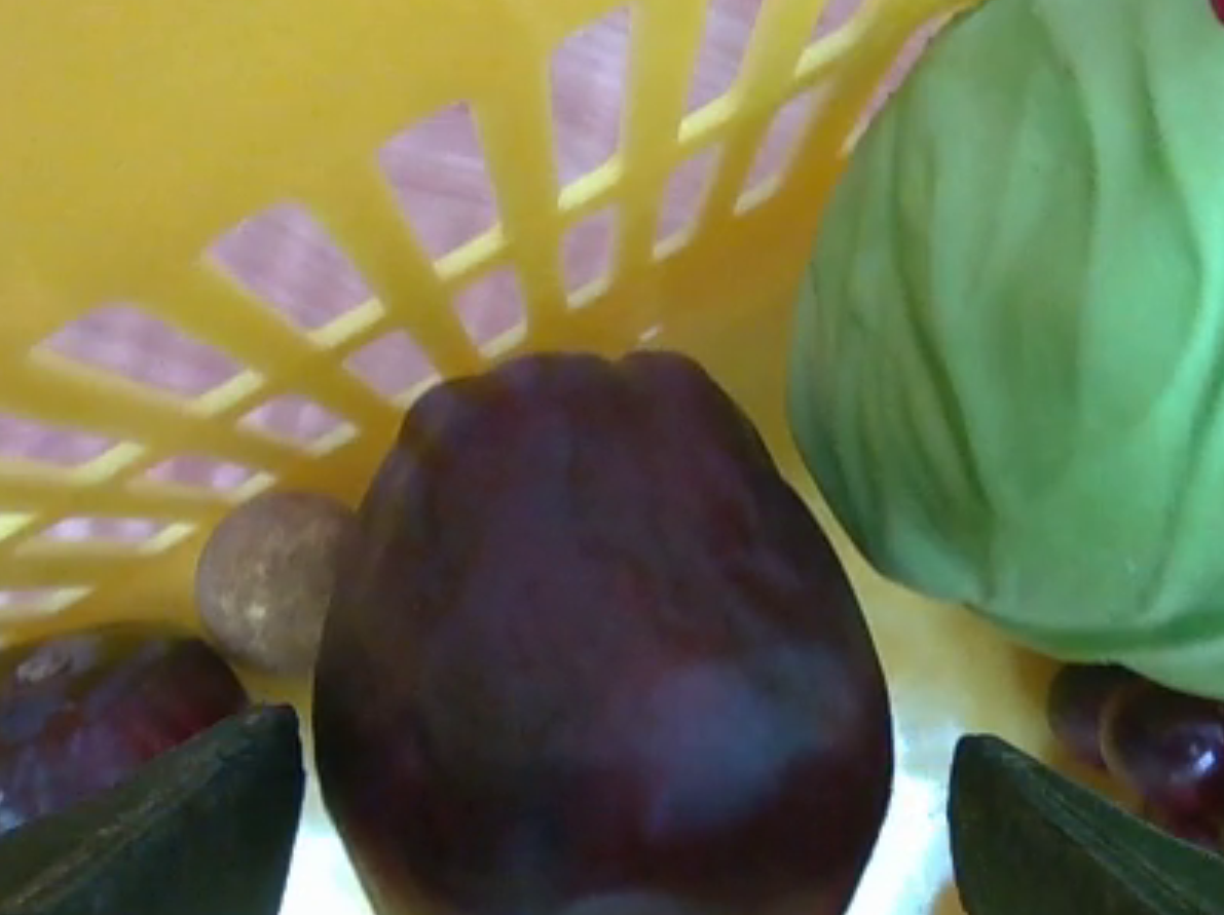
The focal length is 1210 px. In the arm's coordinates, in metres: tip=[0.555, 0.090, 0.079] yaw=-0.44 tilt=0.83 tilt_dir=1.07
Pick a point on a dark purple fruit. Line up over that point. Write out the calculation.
Dark purple fruit: pixel (602, 747)
Going straight down, the gripper lands at: (620, 751)
Gap right in the image ≈ -0.003 m
Gap up in the image ≈ 0.004 m
Image right, in the arm's axes = (cos(yaw), sin(yaw)) = (cos(-0.44), sin(-0.44)) = (0.905, -0.426)
Image up, in the arm's axes = (-sin(yaw), cos(yaw)) = (0.426, 0.905)
Move = gap right * image right + gap up * image up = -0.003 * (0.905, -0.426) + 0.004 * (0.426, 0.905) = (-0.001, 0.005) m
Goal = tip + move = (0.555, 0.090) + (-0.001, 0.005) = (0.554, 0.095) m
Distance to move = sqrt((-0.001)^2 + 0.005^2) = 0.005 m
Lined up before the move (within 0.02 m)? 0.005 < 0.02, so yes
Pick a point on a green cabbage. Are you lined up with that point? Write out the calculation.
Green cabbage: pixel (1194, 331)
Going straight down, the gripper lands at: (620, 751)
Gap right in the image ≈ 0.050 m
Gap up in the image ≈ 0.047 m
Image right, in the arm's axes = (cos(yaw), sin(yaw)) = (cos(-0.44), sin(-0.44)) = (0.905, -0.426)
Image up, in the arm's axes = (-sin(yaw), cos(yaw)) = (0.426, 0.905)
Move = gap right * image right + gap up * image up = 0.050 * (0.905, -0.426) + 0.047 * (0.426, 0.905) = (0.065, 0.021) m
Goal = tip + move = (0.555, 0.090) + (0.065, 0.021) = (0.620, 0.111) m
Distance to move = sqrt(0.065^2 + 0.021^2) = 0.068 m
Lined up (within 0.02 m)? 0.068 >= 0.02, so no
